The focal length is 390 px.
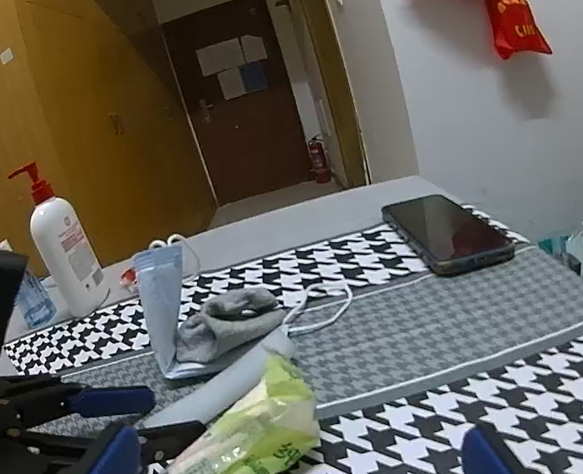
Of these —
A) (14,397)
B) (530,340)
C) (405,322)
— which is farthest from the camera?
(405,322)

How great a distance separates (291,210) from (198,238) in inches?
5.46

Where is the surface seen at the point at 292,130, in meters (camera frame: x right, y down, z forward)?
(0.006, -1.086, 3.835)

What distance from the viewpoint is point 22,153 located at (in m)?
1.29

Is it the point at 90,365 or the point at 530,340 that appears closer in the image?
the point at 530,340

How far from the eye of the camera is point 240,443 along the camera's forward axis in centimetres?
15.2

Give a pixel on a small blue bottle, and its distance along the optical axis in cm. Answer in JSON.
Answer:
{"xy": [36, 298], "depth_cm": 45.3}

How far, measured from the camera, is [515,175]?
132.4cm

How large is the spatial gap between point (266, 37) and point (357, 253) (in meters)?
3.73

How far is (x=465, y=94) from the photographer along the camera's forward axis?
4.010 ft

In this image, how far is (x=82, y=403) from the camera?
0.638 feet

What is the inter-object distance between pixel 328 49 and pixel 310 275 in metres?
2.60

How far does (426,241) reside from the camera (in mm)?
330

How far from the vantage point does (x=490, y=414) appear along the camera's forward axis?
16.0 centimetres

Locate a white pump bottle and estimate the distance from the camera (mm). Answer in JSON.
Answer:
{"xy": [64, 244], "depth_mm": 403}

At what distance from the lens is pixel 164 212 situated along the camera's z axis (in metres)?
2.42

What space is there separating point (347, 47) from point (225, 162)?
2.35 meters

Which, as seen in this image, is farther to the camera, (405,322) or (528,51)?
(528,51)

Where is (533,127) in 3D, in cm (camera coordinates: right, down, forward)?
(91.5, -47.3, 125.8)
